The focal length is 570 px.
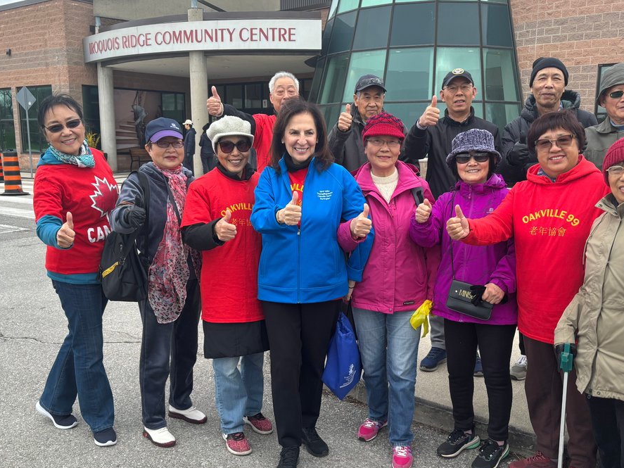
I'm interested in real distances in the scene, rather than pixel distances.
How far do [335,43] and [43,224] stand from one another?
52.1 feet

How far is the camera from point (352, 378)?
336cm

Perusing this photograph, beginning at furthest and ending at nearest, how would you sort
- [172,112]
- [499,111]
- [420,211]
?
[172,112], [499,111], [420,211]

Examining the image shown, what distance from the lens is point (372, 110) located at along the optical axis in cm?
424

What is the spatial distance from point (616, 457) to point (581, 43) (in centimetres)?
1562

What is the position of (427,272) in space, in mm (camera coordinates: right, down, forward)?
(690, 228, 3404)

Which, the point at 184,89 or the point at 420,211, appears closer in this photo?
the point at 420,211

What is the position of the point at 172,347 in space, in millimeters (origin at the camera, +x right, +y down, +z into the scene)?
(-936, 759, 3840)

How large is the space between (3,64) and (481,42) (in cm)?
2208

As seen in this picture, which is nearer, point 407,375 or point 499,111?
point 407,375

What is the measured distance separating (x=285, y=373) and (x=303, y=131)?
136 cm

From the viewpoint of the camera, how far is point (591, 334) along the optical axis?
2506 mm

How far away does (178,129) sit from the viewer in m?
3.54

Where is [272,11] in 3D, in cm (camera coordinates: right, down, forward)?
(-143, -813, 2125)

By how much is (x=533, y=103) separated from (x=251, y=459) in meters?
3.01

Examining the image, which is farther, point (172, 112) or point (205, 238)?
point (172, 112)

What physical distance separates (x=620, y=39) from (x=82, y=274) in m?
15.9

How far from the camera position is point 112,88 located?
976 inches

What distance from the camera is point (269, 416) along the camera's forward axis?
12.9 feet

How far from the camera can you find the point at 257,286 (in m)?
3.33

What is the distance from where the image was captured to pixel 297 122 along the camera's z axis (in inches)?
125

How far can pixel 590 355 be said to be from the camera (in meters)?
2.50

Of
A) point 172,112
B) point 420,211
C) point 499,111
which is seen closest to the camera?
point 420,211
